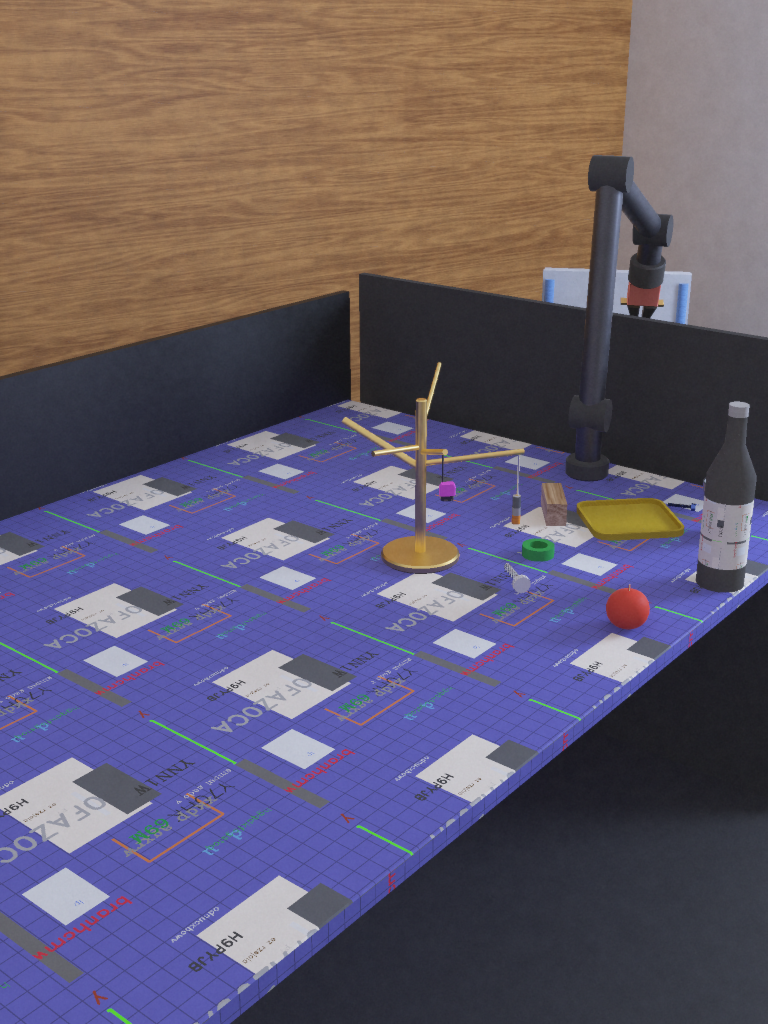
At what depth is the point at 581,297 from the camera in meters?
3.559

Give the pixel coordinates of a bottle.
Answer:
[727, 509]

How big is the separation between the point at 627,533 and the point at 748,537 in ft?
0.845

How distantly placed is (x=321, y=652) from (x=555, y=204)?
3.655 meters

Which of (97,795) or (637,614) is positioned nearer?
(97,795)

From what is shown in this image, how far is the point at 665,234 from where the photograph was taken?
2492mm

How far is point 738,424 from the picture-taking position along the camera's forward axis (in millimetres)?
1868

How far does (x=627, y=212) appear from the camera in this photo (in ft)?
7.818

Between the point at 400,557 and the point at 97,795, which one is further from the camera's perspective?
the point at 400,557

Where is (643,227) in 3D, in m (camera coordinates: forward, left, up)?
(2.454, -0.520, 0.571)

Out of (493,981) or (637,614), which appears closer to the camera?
(637,614)

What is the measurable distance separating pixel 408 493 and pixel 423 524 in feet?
1.037

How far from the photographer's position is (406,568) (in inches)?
79.39

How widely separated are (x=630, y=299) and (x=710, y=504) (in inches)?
33.03

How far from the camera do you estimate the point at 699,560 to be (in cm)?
196.4

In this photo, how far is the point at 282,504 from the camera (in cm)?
230.5

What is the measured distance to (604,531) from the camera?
217.3 cm

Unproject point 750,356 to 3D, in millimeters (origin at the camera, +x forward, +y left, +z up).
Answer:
(2319, -695, 295)
